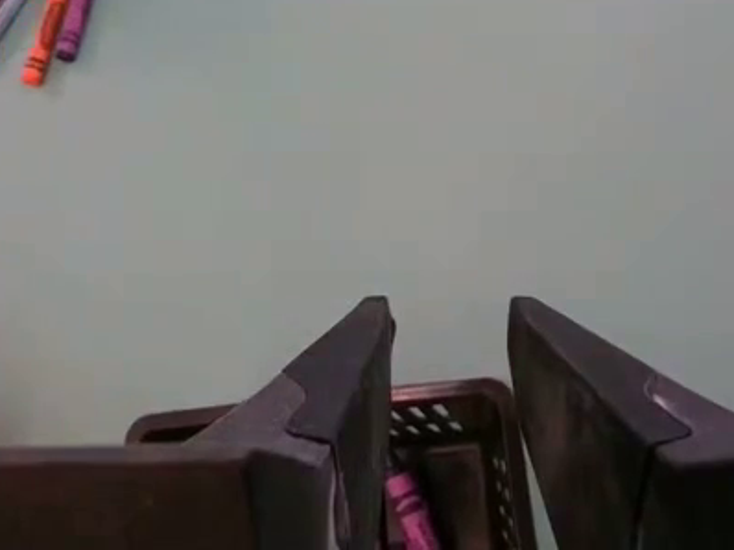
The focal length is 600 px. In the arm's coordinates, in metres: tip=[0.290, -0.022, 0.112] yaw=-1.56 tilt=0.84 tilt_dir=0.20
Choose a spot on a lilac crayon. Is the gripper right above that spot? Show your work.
Lilac crayon: pixel (76, 23)
Going straight down, the gripper lands at: (477, 385)
Offset right in the picture ≈ -0.188 m
Offset up in the picture ≈ 0.190 m
Picture right, in the arm's axes = (cos(yaw), sin(yaw)) = (cos(-1.56), sin(-1.56)) = (0.011, -1.000)
Picture up, in the arm's axes = (-sin(yaw), cos(yaw)) = (1.000, 0.011)
Move = offset right * picture right + offset up * picture up = -0.188 * (0.011, -1.000) + 0.190 * (1.000, 0.011) = (0.188, 0.190) m
Goal = tip + move = (0.290, -0.022) + (0.188, 0.190) = (0.478, 0.168) m
Distance to move = sqrt(0.188^2 + 0.190^2) = 0.267 m
Lined up (within 0.02 m)? 0.267 >= 0.02, so no
